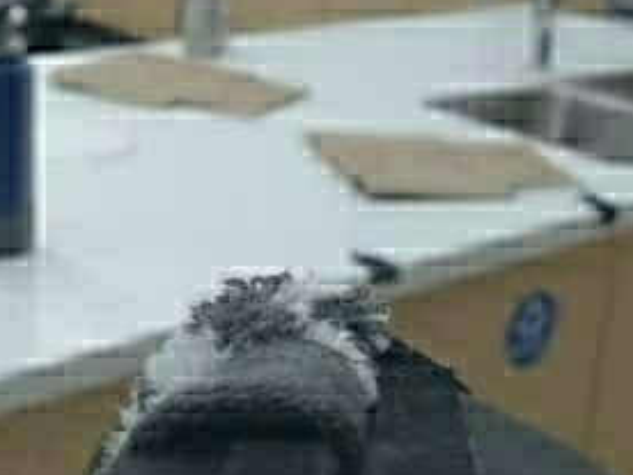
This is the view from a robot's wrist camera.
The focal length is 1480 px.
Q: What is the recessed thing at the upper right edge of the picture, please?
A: It appears to be a sink set into the counter.
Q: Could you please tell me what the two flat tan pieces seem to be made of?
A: Cardboard, it seems
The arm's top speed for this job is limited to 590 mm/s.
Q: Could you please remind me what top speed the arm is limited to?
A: The arm's top speed is limited to 590 mm/s.
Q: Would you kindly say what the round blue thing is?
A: It looks like a round blue sticker or badge on the front of a cabinet.
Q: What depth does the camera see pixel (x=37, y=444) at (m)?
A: 1.25
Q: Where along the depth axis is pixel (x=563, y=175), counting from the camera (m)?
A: 1.82
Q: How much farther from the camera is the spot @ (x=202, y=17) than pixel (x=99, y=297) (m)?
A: 0.89
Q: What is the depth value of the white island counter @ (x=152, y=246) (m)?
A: 1.47
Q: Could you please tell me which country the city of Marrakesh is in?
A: Morocco
